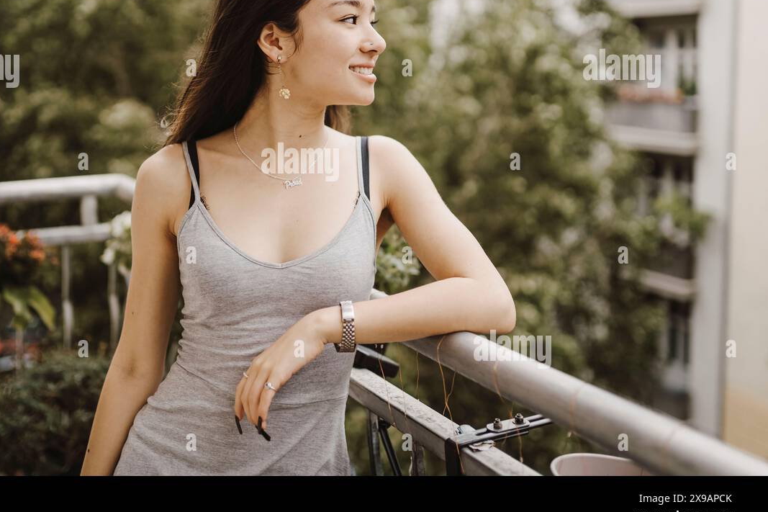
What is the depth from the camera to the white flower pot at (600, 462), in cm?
115.7
